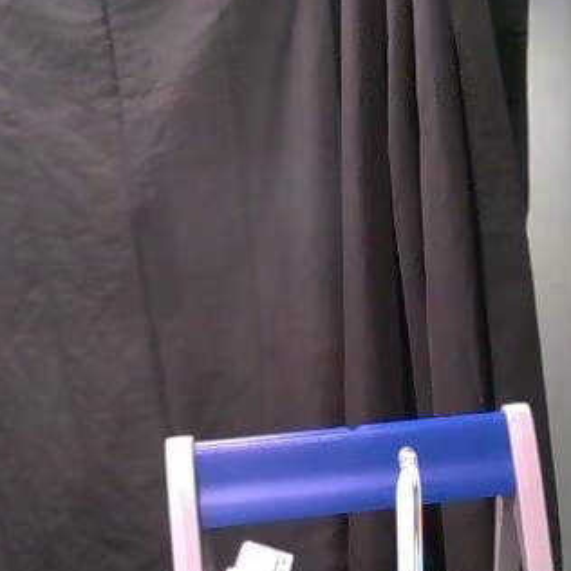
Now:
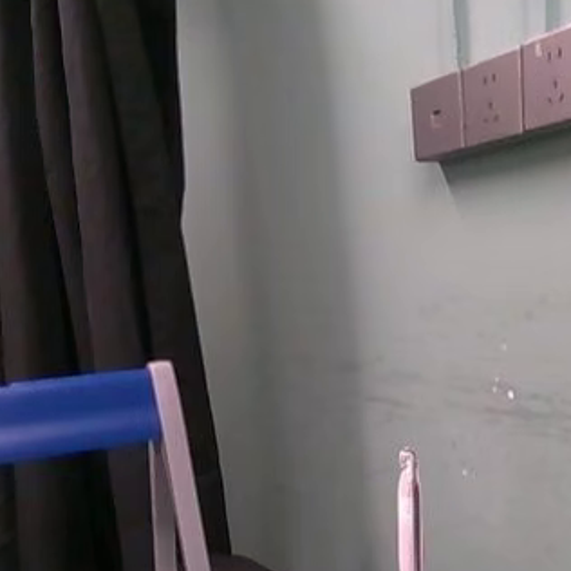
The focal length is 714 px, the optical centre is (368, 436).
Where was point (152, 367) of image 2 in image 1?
[508, 411]
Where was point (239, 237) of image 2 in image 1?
out of view
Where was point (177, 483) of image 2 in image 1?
[531, 548]
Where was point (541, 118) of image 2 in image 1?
out of view
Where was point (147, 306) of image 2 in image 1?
[489, 338]
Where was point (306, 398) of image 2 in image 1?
out of view
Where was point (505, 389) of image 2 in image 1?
out of view
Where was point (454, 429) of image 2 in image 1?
out of view
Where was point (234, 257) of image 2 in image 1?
out of view
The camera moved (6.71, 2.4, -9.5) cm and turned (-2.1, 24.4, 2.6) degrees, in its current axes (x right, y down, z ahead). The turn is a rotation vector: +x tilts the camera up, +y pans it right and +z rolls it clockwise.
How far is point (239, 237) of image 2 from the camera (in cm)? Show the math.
Same point in image 1: out of view, so can't triangulate
Depth by eye ≈ 134.4 cm
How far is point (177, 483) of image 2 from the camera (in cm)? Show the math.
Same point in image 1: (531, 548)
Lens distortion: small
Without the rotation = (531, 548) rotated by (2.1, -24.4, -2.6) degrees = (227, 520)
Parallax in x = 227 - 177 = 50 px
Pixels from centre = 227 - 368 = -141 px
Depth = (focal length × move right - pixels from centre × move ahead) / parallax = (714 × 6.71 - (-141) × (-9.5)) / 50 = (4790.94 - 1339.5) / 50 = 3451.44 / 50 = 69.0 cm
